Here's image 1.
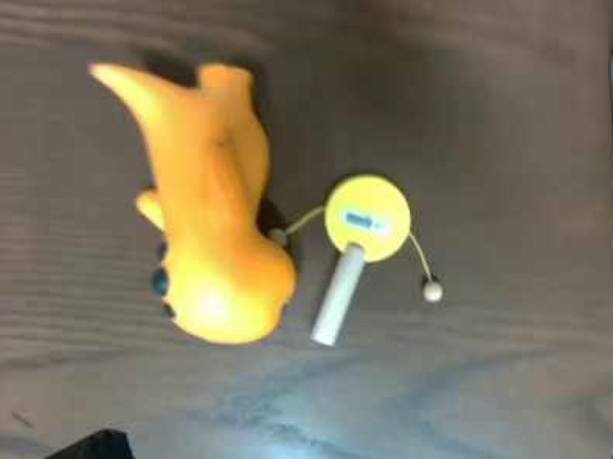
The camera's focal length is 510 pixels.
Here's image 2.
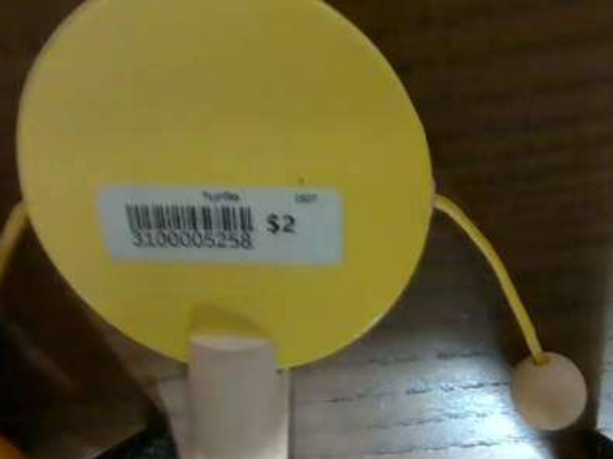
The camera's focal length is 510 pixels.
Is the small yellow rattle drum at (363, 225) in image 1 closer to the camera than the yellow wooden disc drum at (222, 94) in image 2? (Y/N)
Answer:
N.
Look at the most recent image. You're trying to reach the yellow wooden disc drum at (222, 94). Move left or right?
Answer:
Left.
